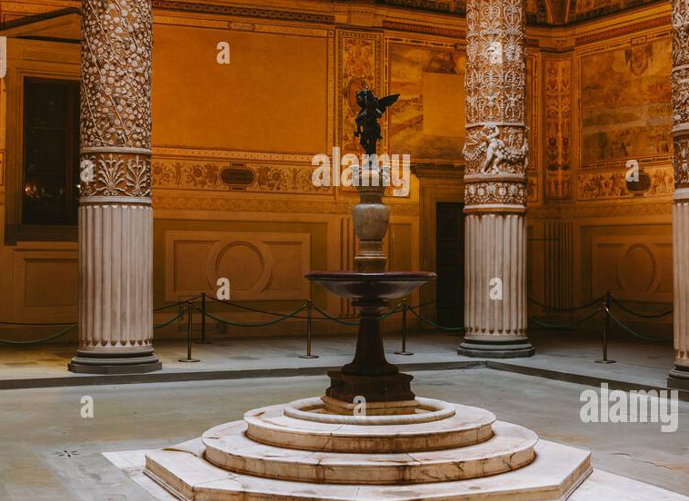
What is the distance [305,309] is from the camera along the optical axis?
56.7 ft

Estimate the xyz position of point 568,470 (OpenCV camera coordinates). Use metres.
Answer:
(1.45, 1.42, 6.80)

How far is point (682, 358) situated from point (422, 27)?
9.82 metres

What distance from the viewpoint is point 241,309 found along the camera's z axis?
56.1ft

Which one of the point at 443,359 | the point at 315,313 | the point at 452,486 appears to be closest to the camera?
the point at 452,486

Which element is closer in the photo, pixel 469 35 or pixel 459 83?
pixel 469 35

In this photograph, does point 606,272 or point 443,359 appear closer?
point 443,359

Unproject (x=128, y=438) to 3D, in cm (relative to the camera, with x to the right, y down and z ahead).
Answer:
(-177, 155, 870)

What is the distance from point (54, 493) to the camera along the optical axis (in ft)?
21.8

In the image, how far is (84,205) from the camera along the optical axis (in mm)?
12453

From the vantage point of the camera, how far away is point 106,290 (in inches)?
488

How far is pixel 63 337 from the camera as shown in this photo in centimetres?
1669

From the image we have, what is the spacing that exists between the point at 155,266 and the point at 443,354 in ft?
16.6

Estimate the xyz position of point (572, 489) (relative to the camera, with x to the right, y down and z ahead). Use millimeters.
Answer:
(1447, 1520, 6694)

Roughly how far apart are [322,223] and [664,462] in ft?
36.8

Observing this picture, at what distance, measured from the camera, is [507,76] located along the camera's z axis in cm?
1444

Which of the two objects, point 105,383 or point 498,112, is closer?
point 105,383

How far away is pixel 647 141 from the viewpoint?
18.0 meters

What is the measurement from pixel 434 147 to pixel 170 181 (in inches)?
196

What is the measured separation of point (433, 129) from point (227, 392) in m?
8.95

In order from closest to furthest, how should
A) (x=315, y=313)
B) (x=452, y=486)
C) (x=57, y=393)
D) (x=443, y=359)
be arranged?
(x=452, y=486) → (x=57, y=393) → (x=443, y=359) → (x=315, y=313)

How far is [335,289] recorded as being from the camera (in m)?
7.99

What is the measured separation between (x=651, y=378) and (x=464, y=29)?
31.9 ft
